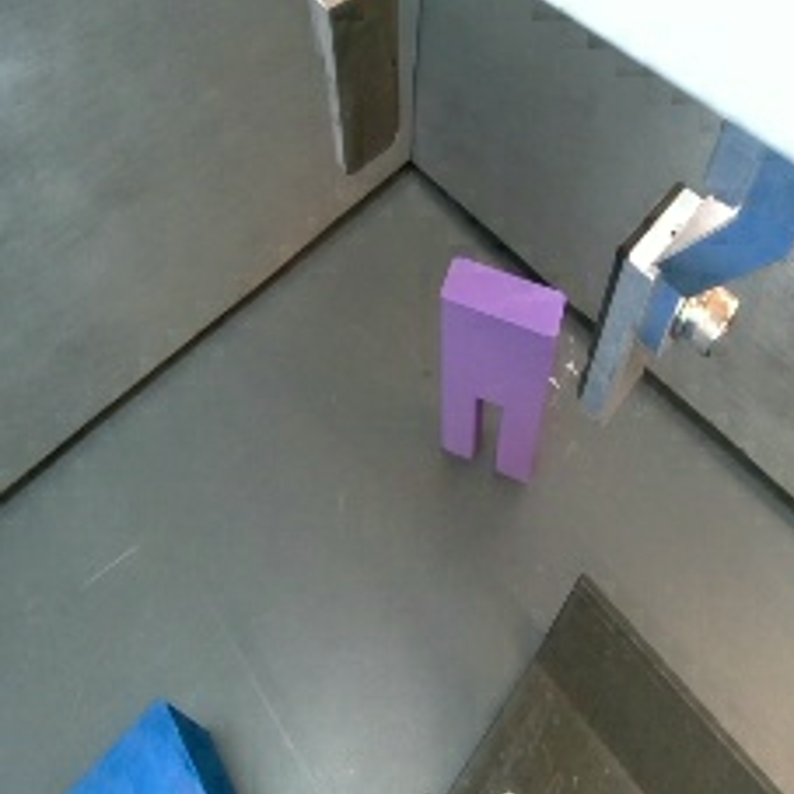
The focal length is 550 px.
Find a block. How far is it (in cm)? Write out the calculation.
Pixel: (498, 330)
Edges: (442, 360), (546, 380)
Apparent size = √((546 − 442)² + (380 − 360)²) = 106 px
Physical size ≈ 5.0 cm
Distance = focal length × physical size / apparent size = 550 × 5.0 / 106 = 25.9 cm
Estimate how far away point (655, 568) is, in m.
0.288
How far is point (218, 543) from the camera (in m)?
0.295
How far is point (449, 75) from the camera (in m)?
0.410
